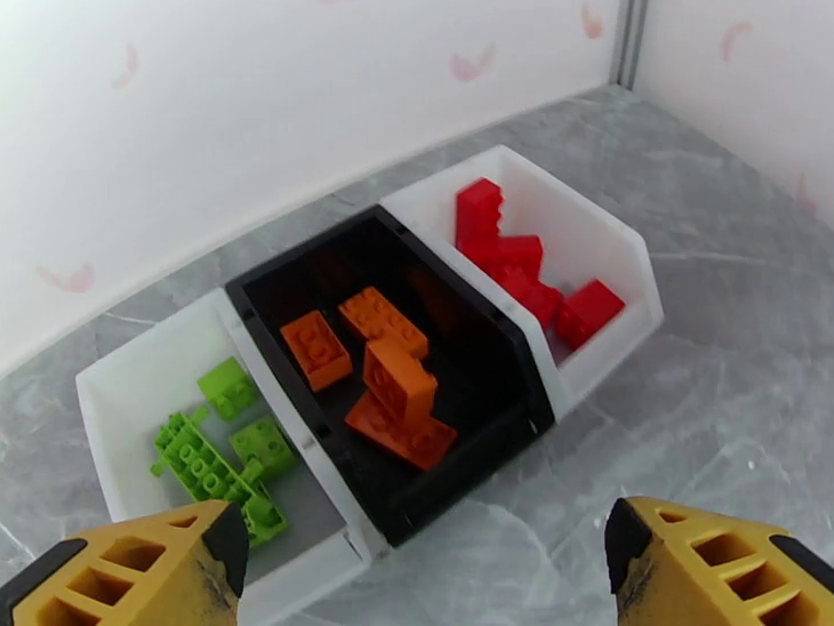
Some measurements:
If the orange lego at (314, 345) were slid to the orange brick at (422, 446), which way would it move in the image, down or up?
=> Down
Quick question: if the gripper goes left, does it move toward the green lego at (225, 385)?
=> Yep
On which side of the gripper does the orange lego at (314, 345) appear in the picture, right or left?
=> Left
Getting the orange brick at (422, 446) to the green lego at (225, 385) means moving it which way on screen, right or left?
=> Left
